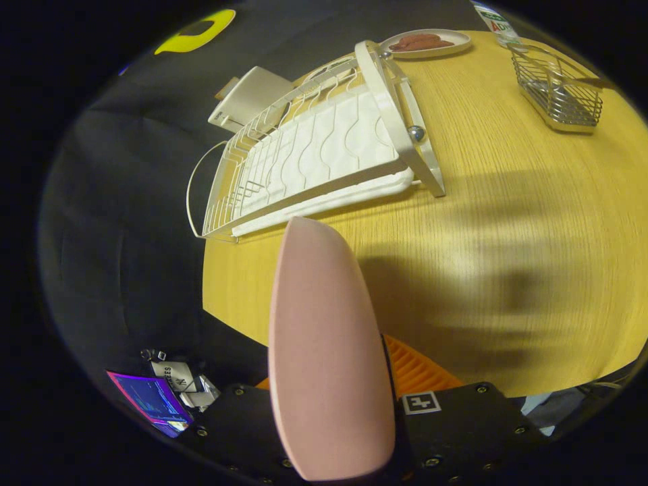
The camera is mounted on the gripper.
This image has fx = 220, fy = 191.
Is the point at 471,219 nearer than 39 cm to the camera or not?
Yes.
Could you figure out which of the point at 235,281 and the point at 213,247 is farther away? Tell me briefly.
Probably the point at 213,247.
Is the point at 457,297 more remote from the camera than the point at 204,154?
No.
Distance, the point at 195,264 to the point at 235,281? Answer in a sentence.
The distance is about 64.0 cm.
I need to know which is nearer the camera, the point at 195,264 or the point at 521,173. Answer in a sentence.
The point at 521,173 is nearer the lens.
